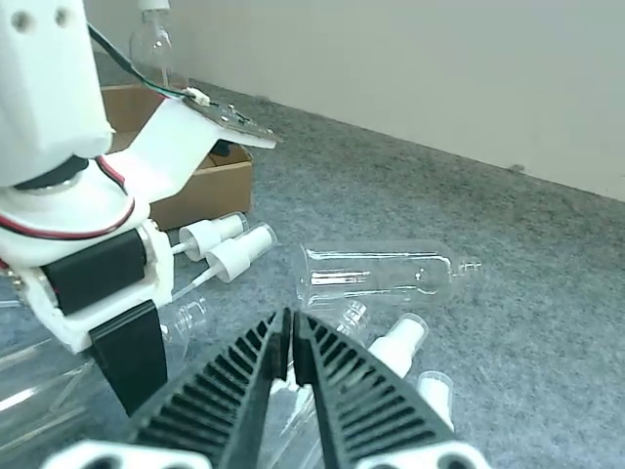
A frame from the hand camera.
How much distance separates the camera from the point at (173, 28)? 18.6 in
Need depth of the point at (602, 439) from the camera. 8.4 in
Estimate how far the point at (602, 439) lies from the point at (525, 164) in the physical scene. 10.3 in
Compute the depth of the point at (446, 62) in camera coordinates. 15.3 in
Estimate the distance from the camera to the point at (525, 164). 16.2 in
